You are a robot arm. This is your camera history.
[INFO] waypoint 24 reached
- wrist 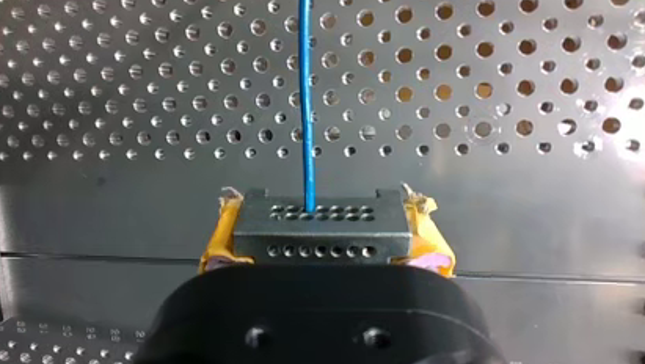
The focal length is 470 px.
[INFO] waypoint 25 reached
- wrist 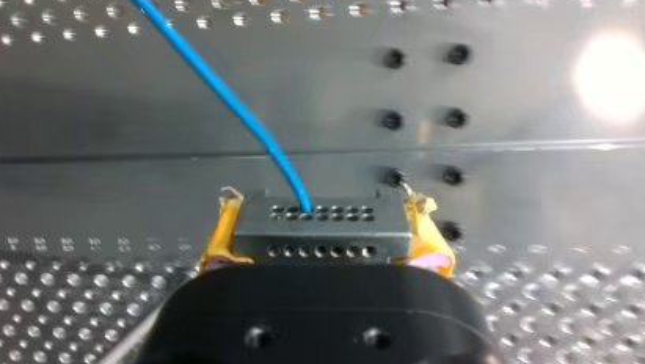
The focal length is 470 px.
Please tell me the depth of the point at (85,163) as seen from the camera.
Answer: About 309 mm from the camera.
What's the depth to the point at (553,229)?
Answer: 261 mm, roughly.
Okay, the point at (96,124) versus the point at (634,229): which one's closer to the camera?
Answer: The point at (634,229) is nearer.
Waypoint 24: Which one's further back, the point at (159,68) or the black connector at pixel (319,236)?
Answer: Probably the point at (159,68).
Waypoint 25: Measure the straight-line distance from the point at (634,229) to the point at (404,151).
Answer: roughly 129 mm
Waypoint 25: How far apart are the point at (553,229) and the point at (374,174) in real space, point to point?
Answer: approx 103 mm
